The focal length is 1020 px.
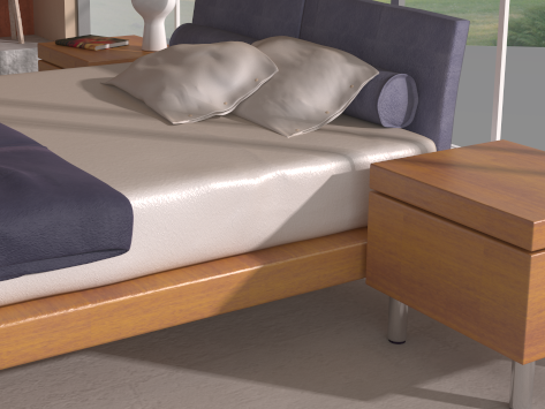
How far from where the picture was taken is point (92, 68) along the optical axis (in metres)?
4.46

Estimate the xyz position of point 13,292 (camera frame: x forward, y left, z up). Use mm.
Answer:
(2624, 667, -225)

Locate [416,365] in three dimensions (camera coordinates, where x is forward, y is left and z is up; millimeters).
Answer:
(3084, -420, -469)

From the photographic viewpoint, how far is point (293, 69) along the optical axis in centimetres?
360

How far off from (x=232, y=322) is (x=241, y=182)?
1.95 ft

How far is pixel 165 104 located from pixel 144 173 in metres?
0.74

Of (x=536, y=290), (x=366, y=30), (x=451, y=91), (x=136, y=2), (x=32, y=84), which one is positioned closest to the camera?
(x=536, y=290)

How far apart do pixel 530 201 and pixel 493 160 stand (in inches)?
15.5

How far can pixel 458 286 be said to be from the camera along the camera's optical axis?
286 cm

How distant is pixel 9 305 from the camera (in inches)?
105

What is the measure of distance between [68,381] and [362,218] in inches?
40.5

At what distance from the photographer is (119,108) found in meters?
3.70

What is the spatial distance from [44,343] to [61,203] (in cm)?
36

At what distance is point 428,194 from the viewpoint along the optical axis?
289 cm

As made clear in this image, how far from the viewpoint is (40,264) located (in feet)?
8.57

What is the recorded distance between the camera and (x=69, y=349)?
269cm

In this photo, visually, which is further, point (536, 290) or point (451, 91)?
point (451, 91)

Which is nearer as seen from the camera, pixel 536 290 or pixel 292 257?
pixel 536 290

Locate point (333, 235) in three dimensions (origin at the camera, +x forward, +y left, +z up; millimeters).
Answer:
(3227, -189, -95)

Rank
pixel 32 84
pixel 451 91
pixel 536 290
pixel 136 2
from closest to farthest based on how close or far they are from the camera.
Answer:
pixel 536 290 → pixel 451 91 → pixel 32 84 → pixel 136 2

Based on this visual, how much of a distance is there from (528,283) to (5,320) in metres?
1.32

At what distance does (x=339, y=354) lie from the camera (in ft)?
10.3
